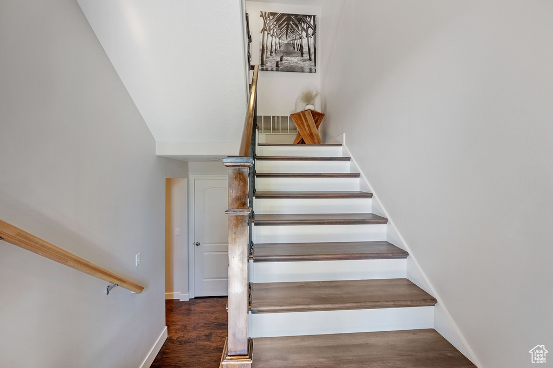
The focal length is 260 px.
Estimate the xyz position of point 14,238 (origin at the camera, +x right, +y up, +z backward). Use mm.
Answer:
(-1058, -221, -1038)

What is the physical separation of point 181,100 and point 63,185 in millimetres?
1219

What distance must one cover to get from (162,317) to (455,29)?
369 centimetres

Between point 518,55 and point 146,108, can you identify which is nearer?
point 518,55

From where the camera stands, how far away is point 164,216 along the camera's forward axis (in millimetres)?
3188

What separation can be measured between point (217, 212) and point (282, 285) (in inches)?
119

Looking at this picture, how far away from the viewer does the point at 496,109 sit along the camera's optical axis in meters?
0.99

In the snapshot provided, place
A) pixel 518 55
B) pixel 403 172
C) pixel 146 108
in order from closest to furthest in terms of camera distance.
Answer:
1. pixel 518 55
2. pixel 403 172
3. pixel 146 108

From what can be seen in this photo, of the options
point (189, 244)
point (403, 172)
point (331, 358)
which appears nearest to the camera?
point (331, 358)

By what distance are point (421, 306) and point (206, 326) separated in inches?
119

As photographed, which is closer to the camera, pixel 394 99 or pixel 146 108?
pixel 394 99

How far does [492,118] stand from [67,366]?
2489mm

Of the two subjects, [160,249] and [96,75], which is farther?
[160,249]

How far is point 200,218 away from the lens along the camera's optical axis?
4340 mm

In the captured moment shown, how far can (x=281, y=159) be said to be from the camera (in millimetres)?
2541

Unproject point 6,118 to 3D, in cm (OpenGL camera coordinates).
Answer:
(-123, 30, -117)

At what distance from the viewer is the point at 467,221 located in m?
1.14

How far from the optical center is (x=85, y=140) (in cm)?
170

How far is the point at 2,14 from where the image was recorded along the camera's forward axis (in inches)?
46.0

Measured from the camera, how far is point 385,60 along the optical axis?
1.86 metres

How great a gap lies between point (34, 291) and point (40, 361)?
0.37 m

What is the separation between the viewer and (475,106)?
3.55ft

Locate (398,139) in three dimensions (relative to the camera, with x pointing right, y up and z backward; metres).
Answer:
(0.81, 0.30, -1.71)
